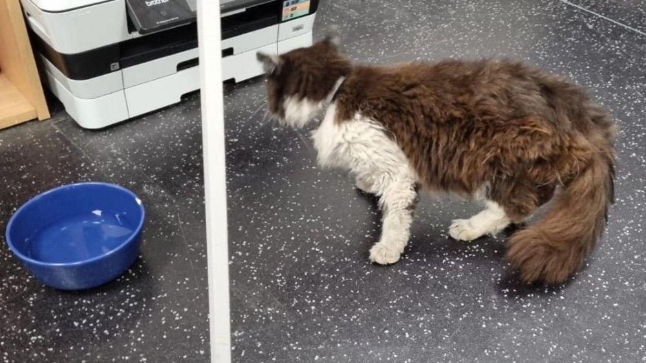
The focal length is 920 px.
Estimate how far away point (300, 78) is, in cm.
132.4
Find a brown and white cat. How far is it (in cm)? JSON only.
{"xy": [460, 147], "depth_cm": 128.9}
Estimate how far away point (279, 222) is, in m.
1.429
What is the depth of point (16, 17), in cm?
146.1
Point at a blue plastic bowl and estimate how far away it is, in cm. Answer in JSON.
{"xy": [77, 234], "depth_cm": 135.4}
